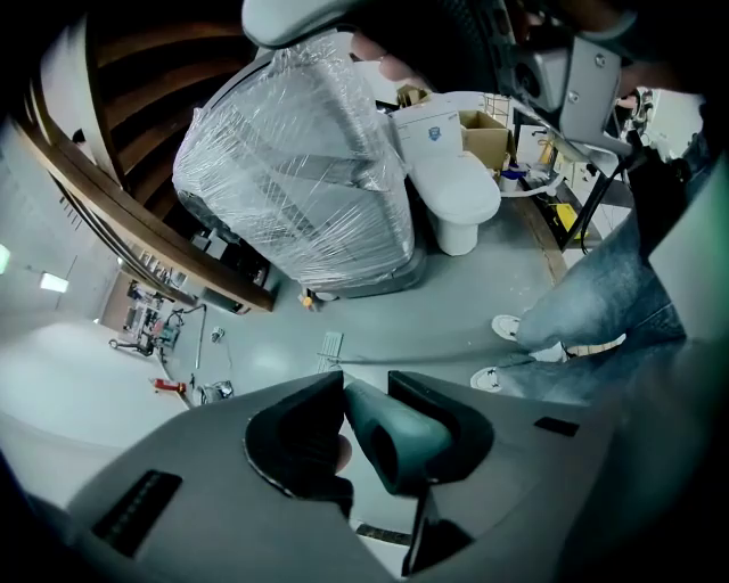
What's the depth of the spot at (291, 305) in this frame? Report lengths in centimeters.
142.1
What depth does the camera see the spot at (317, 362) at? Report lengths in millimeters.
1118
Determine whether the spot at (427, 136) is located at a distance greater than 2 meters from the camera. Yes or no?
no
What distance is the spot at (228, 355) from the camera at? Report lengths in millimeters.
1483
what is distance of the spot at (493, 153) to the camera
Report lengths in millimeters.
914
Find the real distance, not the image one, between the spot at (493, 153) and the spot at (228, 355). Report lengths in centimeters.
304.9
